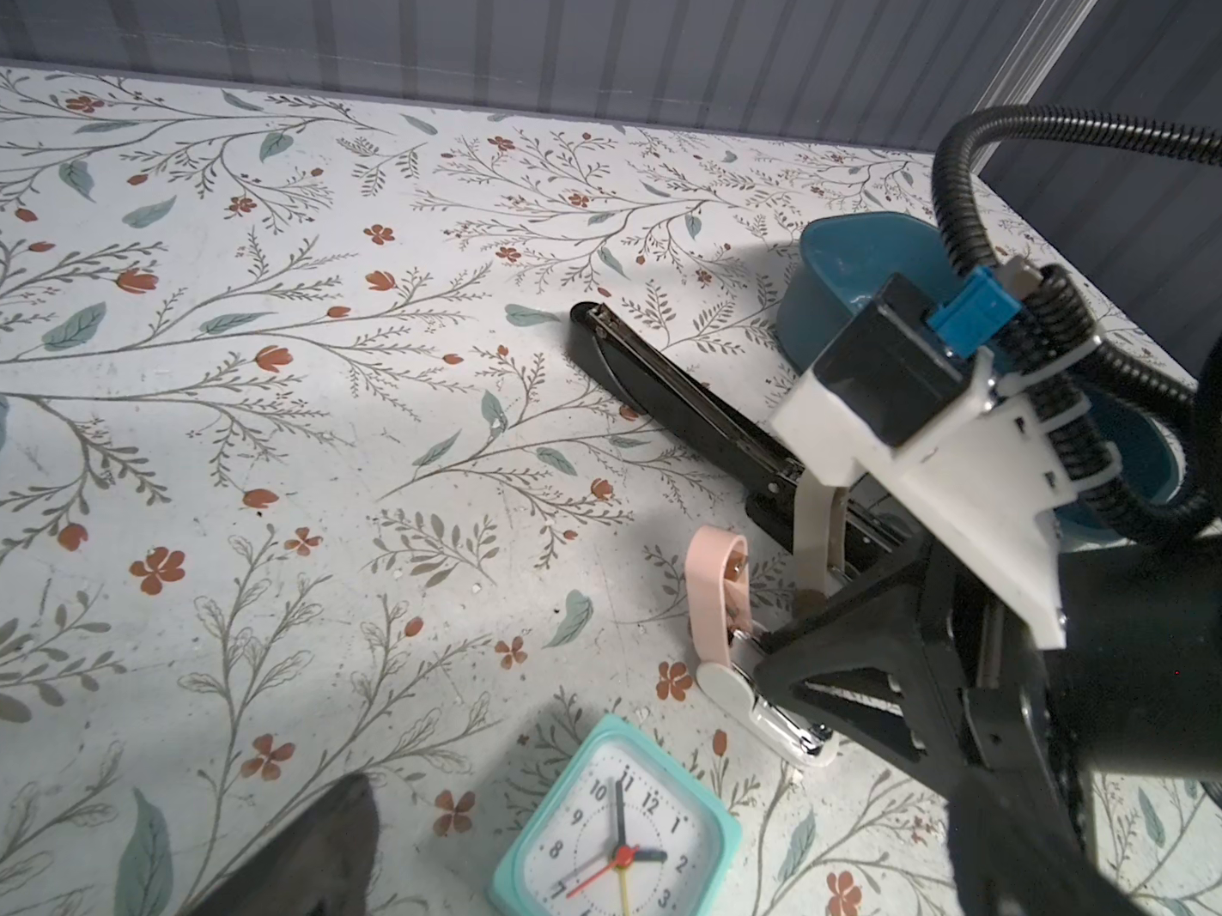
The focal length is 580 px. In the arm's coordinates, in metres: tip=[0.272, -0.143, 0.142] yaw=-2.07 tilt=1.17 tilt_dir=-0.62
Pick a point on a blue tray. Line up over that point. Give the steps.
Blue tray: pixel (863, 243)
Spot straight below the gripper: (560, 890)
Offset right in the picture ~ 0.179 m
Offset up in the picture ~ 0.367 m
Picture right, in the arm's axes = (cos(yaw), sin(yaw)) = (cos(-2.07), sin(-2.07)) = (-0.479, -0.878)
Picture up, in the arm's axes = (-sin(yaw), cos(yaw)) = (0.878, -0.479)
Move = offset right * picture right + offset up * picture up = 0.179 * (-0.479, -0.878) + 0.367 * (0.878, -0.479) = (0.236, -0.333) m
Target = tip + move = (0.272, -0.143) + (0.236, -0.333) = (0.508, -0.476) m
Distance to move = sqrt(0.236**2 + (-0.333)**2) = 0.408 m
Lined up before the move (within 0.02 m)? 0.408 >= 0.02, so no
